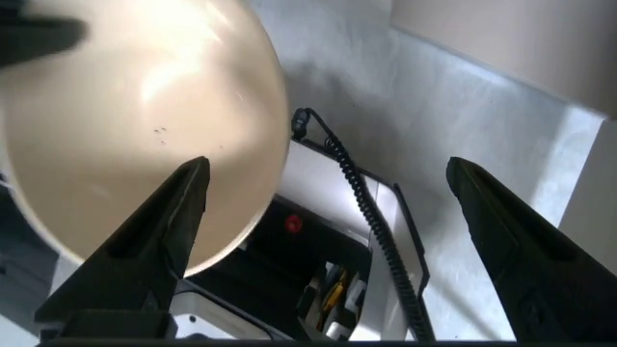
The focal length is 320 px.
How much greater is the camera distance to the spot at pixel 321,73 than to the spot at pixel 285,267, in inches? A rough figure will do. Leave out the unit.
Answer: 6
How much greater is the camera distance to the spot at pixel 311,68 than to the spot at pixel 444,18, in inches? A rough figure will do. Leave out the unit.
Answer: 7
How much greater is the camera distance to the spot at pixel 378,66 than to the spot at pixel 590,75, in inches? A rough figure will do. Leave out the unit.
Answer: 7
